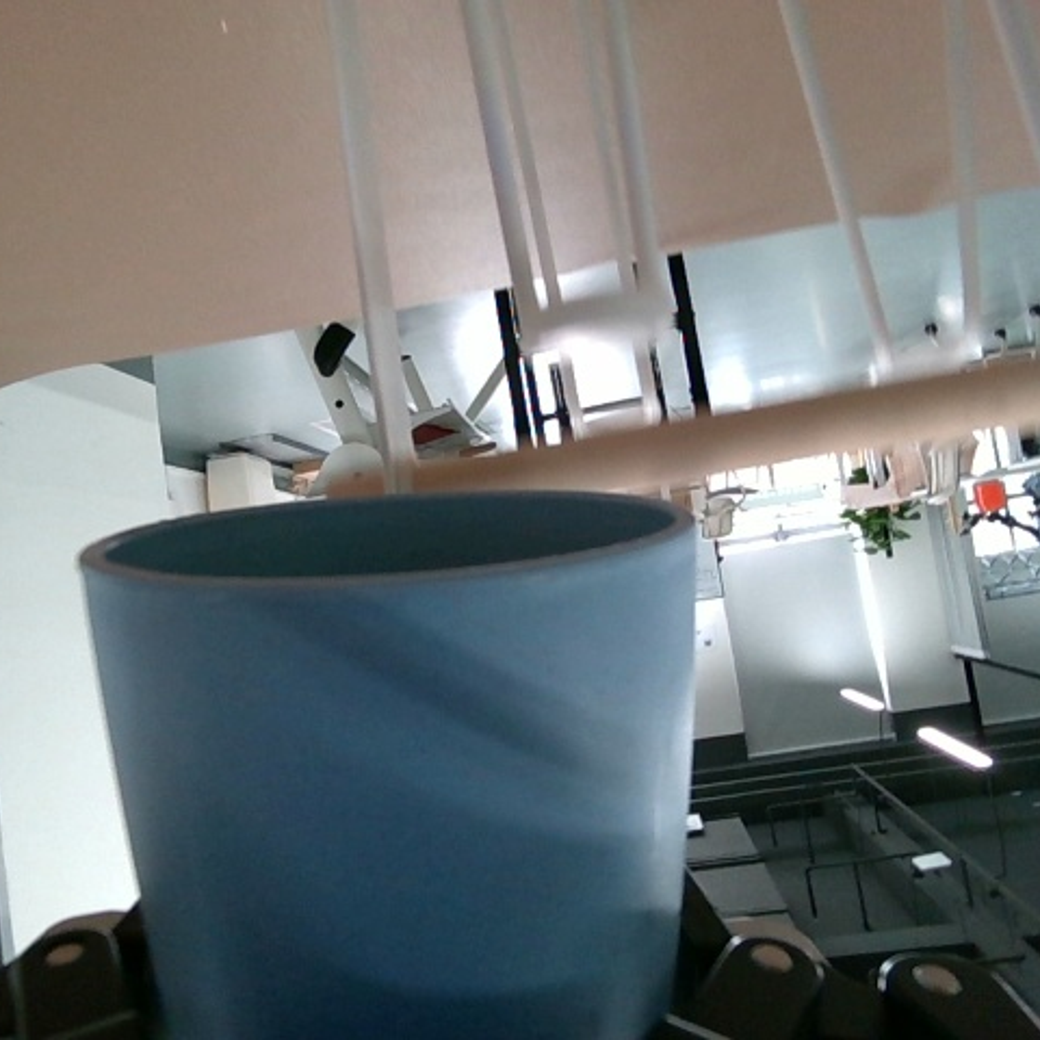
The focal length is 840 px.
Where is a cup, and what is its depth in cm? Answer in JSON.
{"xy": [397, 716], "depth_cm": 7.6}
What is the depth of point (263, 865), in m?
0.081
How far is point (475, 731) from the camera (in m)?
0.078
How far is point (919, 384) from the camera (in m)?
0.143
